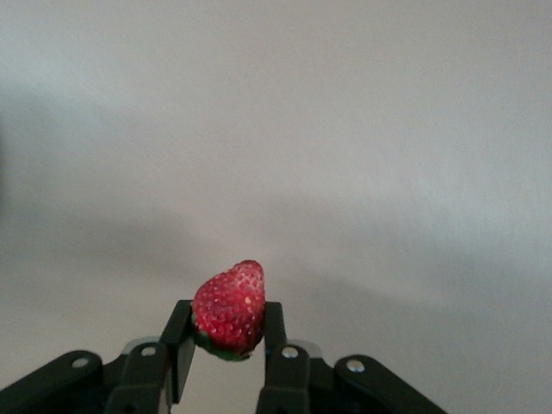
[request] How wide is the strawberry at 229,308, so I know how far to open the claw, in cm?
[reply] 2.8 centimeters.
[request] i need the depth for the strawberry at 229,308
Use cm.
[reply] 13.8 centimeters.
